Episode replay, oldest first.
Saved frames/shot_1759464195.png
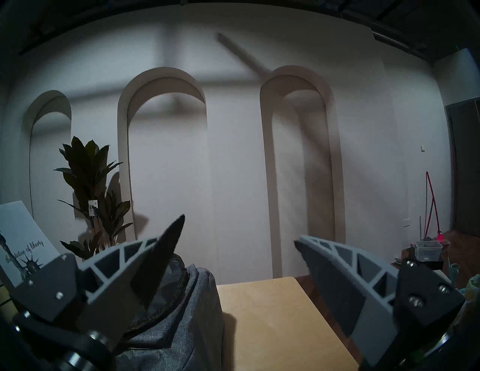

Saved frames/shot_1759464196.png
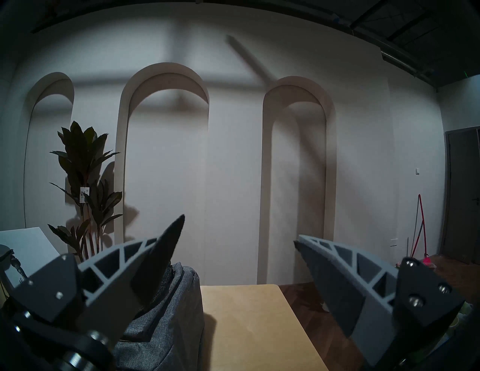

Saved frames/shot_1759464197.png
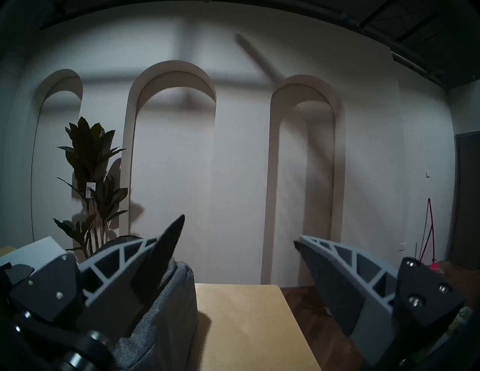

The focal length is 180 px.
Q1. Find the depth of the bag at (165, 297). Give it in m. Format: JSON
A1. {"value_m": 0.26}

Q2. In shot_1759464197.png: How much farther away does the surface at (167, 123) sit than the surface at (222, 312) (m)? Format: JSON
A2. {"value_m": 1.28}

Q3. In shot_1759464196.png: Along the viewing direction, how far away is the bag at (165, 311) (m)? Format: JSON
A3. {"value_m": 0.24}

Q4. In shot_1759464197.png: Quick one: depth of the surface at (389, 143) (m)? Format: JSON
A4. {"value_m": 1.76}

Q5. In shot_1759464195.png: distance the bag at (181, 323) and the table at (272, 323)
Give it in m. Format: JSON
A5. {"value_m": 0.28}

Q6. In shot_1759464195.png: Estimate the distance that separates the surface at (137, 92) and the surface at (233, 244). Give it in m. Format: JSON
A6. {"value_m": 1.75}

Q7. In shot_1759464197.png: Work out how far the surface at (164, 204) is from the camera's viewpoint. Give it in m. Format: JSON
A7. {"value_m": 1.73}

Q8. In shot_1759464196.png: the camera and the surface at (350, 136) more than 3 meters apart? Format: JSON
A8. {"value": false}

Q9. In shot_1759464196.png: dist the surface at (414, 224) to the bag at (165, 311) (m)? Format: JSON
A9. {"value_m": 3.27}

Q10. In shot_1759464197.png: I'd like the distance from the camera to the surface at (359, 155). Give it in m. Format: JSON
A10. {"value_m": 1.72}

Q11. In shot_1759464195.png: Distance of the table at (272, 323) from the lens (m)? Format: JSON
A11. {"value_m": 0.40}

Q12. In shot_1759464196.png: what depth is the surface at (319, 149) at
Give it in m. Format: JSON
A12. {"value_m": 1.95}

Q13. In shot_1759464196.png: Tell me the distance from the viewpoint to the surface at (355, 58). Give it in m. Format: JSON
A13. {"value_m": 1.82}

